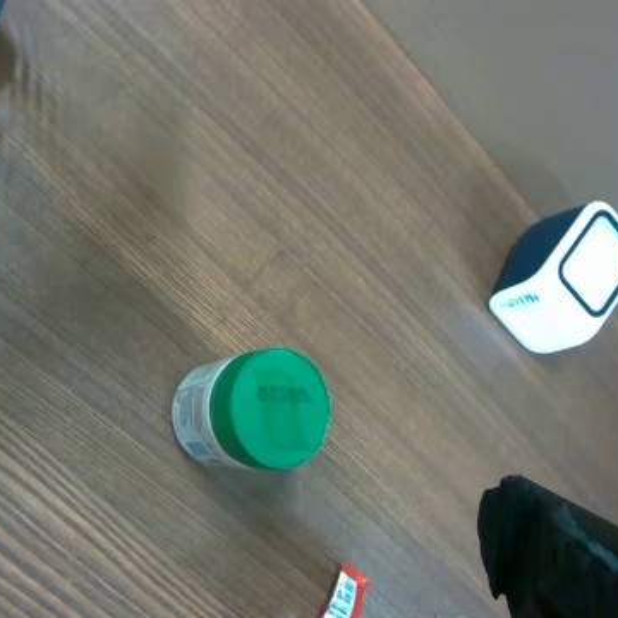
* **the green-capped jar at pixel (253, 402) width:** 61 millimeters
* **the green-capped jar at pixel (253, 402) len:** 97 millimeters
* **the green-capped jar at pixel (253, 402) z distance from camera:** 297 millimeters
